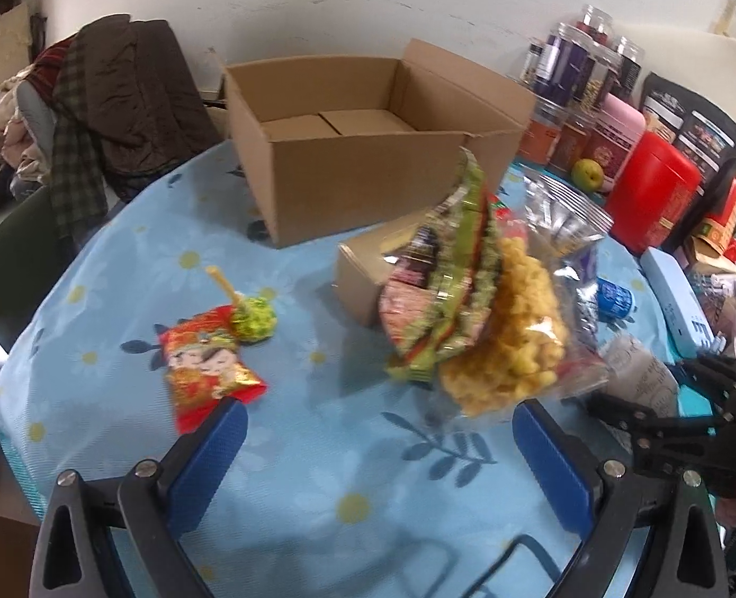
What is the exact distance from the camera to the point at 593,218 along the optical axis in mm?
131

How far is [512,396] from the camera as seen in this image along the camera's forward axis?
5.12 inches

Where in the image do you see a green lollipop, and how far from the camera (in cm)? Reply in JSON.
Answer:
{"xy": [254, 318], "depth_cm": 17.1}

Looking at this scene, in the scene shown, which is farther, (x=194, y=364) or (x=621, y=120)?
(x=621, y=120)

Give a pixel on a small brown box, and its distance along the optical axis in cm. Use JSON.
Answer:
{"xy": [368, 280], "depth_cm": 17.4}

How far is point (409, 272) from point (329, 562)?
14.3 centimetres

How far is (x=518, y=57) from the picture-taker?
43.4 centimetres

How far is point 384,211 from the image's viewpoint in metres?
0.253

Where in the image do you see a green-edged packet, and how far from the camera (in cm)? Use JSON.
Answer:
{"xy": [452, 286], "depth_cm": 13.4}

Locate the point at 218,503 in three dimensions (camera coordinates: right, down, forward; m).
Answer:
(-0.073, 0.099, 0.122)

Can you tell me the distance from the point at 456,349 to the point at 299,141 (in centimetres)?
14.1

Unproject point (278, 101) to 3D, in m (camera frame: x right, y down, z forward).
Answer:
(-0.112, -0.244, 0.340)

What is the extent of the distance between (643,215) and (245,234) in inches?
17.20

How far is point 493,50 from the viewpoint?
1.461ft

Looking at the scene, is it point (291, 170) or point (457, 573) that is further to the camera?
point (291, 170)

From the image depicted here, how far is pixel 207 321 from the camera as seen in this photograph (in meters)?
0.164

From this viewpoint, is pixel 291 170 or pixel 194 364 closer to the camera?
pixel 194 364

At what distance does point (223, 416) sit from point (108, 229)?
226mm

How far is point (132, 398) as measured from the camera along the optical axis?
14.3 cm

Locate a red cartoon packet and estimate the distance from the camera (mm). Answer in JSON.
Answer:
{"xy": [209, 365], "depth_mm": 145}

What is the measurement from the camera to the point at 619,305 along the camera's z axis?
21.4cm
